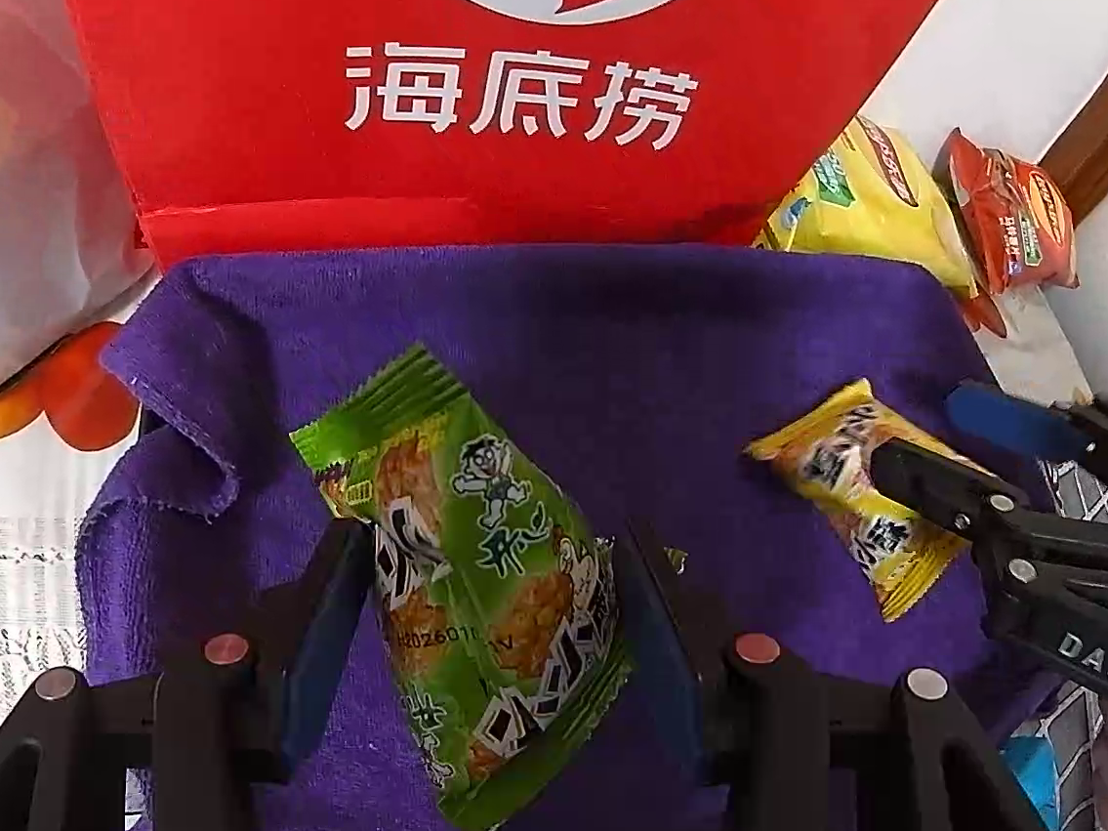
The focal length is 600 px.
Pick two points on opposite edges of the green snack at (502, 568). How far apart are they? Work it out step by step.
Physical size ~ 4.1 cm
Edge pixels: (380, 618), (590, 534)
Apparent size = sqrt((590 - 380)**2 + (618 - 534)**2) = 226 px
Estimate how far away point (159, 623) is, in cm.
11.6
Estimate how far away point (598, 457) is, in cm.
18.8
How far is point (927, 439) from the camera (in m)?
0.156
